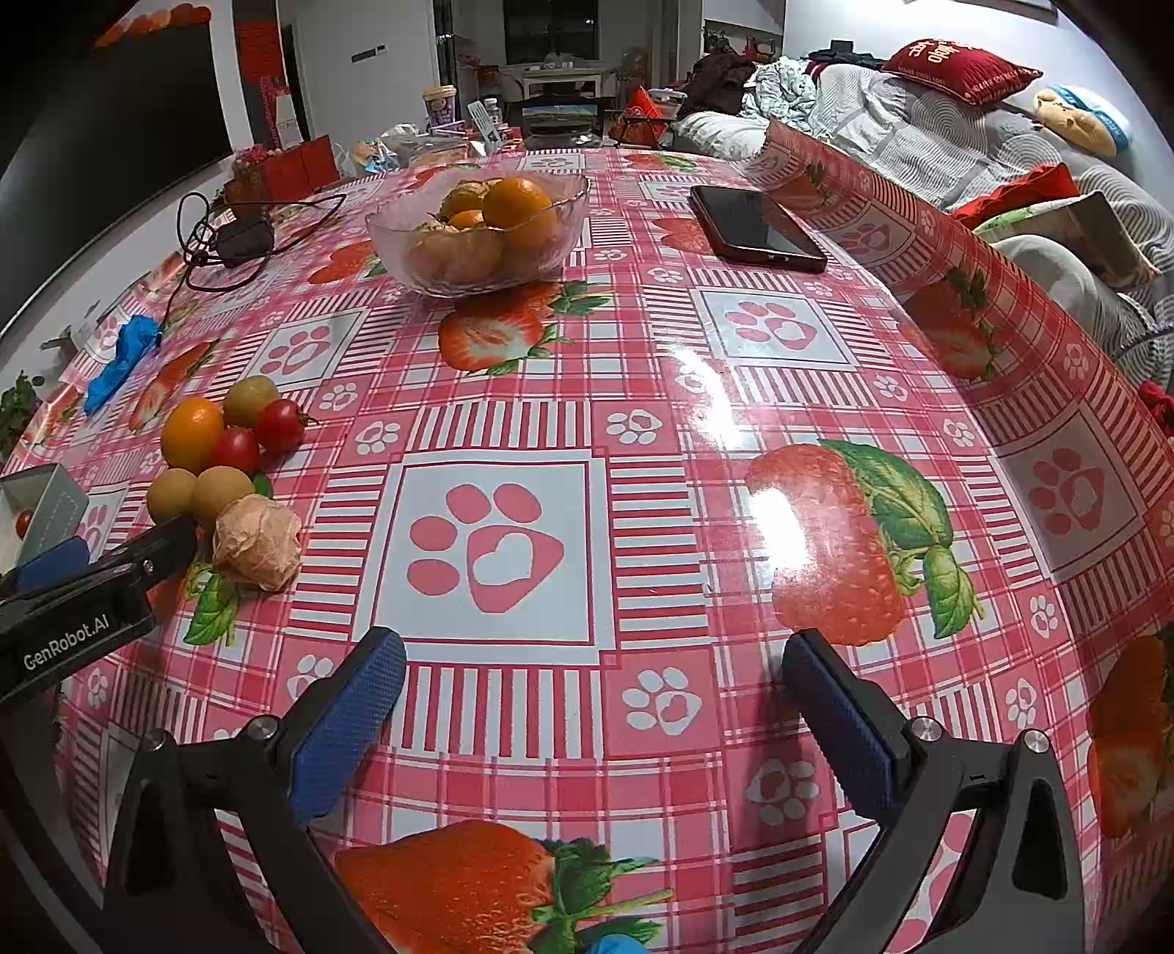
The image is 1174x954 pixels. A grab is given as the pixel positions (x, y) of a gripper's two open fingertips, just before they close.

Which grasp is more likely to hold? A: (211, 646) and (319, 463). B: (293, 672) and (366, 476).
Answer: A

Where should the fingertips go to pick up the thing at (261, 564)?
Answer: [[218, 613], [313, 491]]

